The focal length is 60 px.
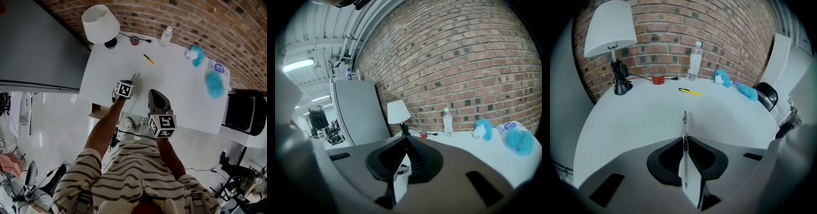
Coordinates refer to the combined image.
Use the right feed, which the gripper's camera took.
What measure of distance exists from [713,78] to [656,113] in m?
0.505

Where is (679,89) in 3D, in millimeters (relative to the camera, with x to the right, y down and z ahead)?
(-21, -72, 270)

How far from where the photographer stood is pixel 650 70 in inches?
12.68

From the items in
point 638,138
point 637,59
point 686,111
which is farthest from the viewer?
point 637,59

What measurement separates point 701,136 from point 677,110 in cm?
10.0

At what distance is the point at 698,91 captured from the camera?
0.968 ft

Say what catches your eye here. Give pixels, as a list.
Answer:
- pen (685,120)

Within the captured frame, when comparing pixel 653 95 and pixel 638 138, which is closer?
pixel 638 138

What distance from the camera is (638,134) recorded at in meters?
0.121

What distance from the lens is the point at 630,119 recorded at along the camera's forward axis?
5.63 inches

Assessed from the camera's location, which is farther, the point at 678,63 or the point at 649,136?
the point at 678,63

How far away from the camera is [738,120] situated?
0.632 ft

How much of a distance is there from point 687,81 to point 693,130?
28.7 centimetres

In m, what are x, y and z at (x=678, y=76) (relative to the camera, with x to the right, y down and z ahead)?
(-0.043, -0.199, 0.403)

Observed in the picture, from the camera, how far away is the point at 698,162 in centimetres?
7.2

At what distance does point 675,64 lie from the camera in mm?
342

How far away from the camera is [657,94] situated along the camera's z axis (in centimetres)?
23.4

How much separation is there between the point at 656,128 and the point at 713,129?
0.487 ft
